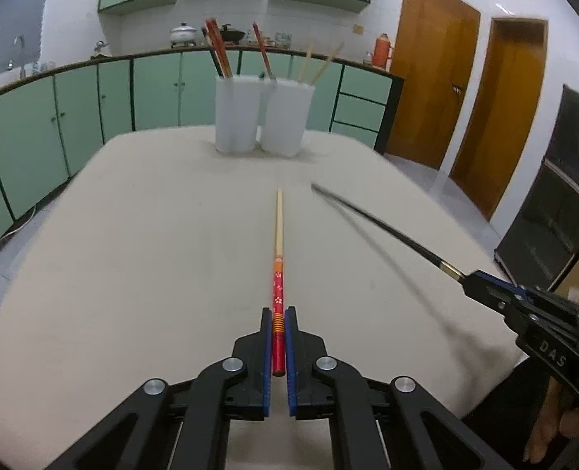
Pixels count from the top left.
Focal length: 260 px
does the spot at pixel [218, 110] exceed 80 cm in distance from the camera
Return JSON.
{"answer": false}
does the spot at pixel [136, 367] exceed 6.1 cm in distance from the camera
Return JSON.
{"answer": true}
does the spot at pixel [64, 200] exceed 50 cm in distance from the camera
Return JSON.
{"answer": false}
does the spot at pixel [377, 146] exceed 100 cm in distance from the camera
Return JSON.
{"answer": true}
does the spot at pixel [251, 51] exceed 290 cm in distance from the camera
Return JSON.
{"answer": false}
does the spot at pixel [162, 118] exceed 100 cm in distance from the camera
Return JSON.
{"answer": true}
